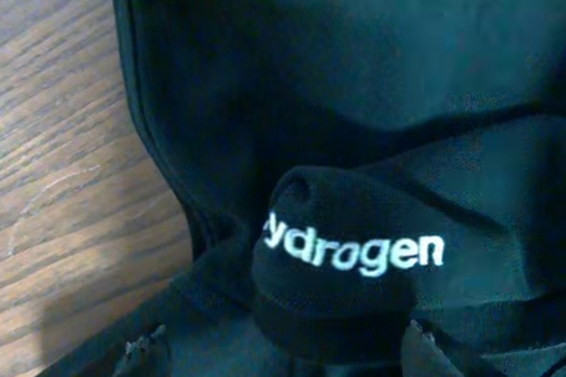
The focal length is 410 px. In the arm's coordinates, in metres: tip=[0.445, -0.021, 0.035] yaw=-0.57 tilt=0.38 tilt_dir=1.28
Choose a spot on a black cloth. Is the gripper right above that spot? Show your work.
Black cloth: at (410, 127)
Going straight down, the gripper lands at: (283, 336)
Error right in the picture: about 0.035 m
Error up in the picture: about 0.053 m
Picture right, in the arm's axes = (cos(yaw), sin(yaw)) = (cos(-0.57), sin(-0.57)) = (0.842, -0.540)
Picture up, in the arm's axes = (-sin(yaw), cos(yaw)) = (0.540, 0.842)
Move = error right * picture right + error up * picture up = 0.035 * (0.842, -0.540) + 0.053 * (0.540, 0.842) = (0.058, 0.026) m
Goal = tip + move = (0.445, -0.021) + (0.058, 0.026) = (0.503, 0.005) m
Length of the move = sqrt(0.058^2 + 0.026^2) = 0.064 m
Lined up (within 0.02 m)? 0.064 >= 0.02, so no
